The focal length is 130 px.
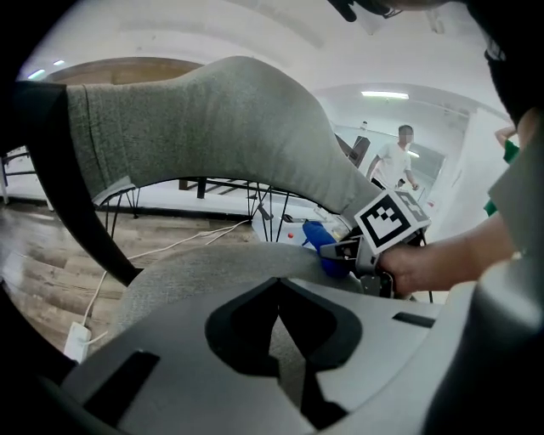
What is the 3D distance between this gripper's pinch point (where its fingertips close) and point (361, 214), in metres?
0.139

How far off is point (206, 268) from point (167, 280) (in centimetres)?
5.4

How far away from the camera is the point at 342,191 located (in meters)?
0.287

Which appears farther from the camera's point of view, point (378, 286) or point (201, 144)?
point (201, 144)

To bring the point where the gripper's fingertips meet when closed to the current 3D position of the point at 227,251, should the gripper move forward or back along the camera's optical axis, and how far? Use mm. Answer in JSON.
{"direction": "forward", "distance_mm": 93}

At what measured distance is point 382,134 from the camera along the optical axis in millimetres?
2408

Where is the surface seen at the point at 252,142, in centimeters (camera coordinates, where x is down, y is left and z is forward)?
(-14.6, 4.1, 22.8)

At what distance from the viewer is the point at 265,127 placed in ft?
0.737

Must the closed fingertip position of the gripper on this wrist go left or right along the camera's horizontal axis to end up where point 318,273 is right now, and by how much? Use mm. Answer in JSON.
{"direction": "right", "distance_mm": 75}

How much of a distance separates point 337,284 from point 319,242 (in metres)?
0.094

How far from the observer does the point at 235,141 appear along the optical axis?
0.685ft

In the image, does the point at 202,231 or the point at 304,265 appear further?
the point at 202,231

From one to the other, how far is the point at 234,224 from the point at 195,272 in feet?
2.773

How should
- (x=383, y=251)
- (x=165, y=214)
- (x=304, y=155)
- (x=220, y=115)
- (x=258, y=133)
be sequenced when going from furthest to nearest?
(x=165, y=214)
(x=304, y=155)
(x=258, y=133)
(x=220, y=115)
(x=383, y=251)

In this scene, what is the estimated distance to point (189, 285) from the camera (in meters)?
0.127

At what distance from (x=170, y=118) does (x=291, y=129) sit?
0.751 ft

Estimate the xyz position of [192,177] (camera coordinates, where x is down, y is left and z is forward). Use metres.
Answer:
(-0.067, 0.136, 0.189)

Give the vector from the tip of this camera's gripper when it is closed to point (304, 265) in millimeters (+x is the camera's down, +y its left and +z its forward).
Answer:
(38, -50, 120)

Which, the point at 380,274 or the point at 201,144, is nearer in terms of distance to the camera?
the point at 380,274

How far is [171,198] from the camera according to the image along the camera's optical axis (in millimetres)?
794

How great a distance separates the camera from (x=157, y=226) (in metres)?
0.645

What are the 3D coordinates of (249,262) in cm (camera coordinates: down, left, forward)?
(7.2, 3.9, 19.7)

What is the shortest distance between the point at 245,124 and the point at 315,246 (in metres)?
0.286

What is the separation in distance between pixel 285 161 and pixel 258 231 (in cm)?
74.2

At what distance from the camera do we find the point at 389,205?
129 millimetres

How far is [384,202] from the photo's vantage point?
135 millimetres

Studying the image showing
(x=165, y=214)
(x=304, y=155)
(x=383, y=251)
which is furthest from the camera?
(x=165, y=214)
